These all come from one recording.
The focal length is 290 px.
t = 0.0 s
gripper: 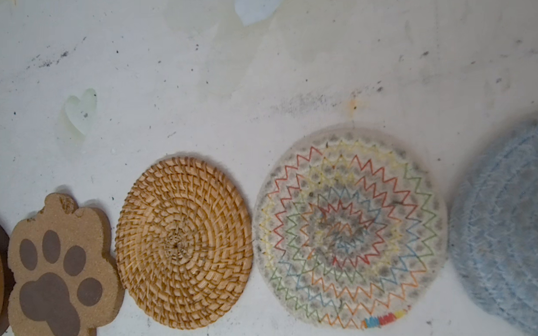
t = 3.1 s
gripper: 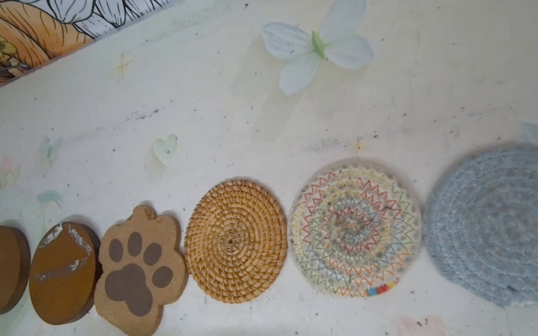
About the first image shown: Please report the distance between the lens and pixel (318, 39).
18.5 centimeters.

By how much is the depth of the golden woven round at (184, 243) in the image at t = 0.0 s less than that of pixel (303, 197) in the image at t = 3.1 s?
6.1 centimeters.

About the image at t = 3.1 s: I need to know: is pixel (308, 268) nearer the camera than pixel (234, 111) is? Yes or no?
Yes.

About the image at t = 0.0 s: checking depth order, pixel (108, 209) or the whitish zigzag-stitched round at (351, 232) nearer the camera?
The whitish zigzag-stitched round at (351, 232).

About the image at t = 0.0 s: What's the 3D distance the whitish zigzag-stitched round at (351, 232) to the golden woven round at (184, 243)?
10.8 centimeters.

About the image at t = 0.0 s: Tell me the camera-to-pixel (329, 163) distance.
16.4 centimeters.

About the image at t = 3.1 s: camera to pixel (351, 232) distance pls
22.6 centimeters.

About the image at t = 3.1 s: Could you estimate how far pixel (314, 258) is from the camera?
23.1 centimeters.

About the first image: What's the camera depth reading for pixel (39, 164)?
25.3 centimeters.

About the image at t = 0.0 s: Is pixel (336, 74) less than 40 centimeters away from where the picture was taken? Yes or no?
Yes.

